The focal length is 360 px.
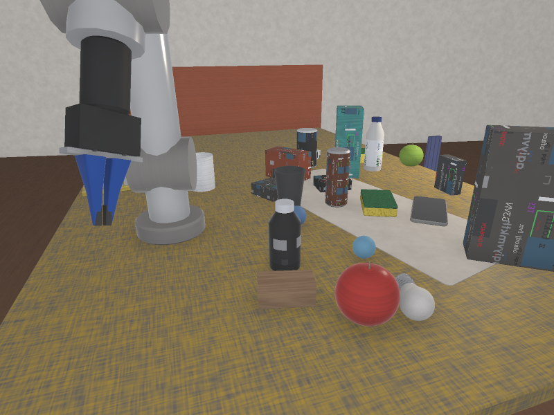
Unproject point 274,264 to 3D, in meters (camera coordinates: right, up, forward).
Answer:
(-0.004, -0.094, 0.591)

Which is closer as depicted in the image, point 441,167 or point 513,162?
point 513,162

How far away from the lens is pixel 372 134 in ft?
3.60

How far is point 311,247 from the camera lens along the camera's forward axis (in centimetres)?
67.1

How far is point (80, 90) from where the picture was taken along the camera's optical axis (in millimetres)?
386

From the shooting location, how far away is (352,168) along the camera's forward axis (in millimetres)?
1052

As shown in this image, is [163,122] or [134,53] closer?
[134,53]

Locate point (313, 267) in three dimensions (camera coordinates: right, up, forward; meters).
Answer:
(0.061, -0.101, 0.605)

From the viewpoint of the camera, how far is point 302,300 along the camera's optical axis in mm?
501

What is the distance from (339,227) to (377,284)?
31.8 cm

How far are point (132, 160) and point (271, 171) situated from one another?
670 mm

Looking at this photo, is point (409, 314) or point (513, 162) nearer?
point (409, 314)

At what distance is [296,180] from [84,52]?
49.8 cm

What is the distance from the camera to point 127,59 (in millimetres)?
401

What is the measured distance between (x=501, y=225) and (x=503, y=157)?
113 mm

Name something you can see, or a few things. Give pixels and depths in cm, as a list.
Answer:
- box (287,159): 102.2 cm
- bulb (414,299): 45.9 cm
- can (337,176): 81.9 cm
- sponge (378,203): 80.2 cm

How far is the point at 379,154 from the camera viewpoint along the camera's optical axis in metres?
1.12

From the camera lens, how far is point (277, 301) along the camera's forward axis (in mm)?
499
